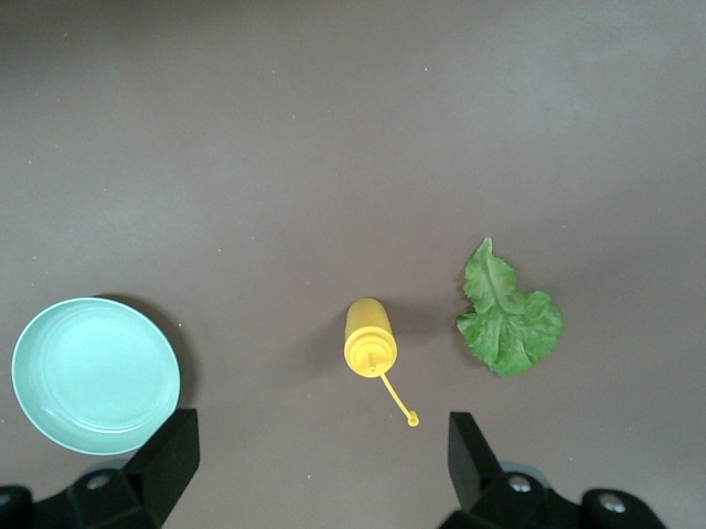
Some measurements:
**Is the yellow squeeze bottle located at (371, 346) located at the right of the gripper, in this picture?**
yes

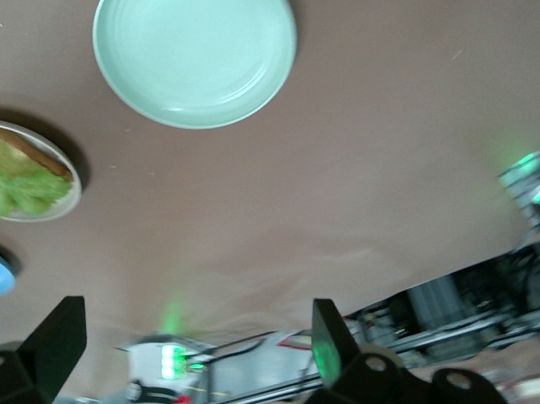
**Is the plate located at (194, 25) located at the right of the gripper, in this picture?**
no

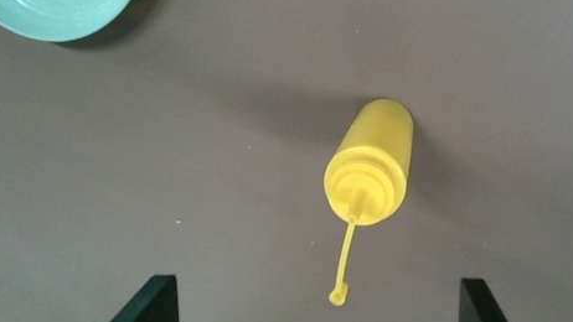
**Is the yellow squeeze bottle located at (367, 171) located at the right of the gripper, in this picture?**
yes

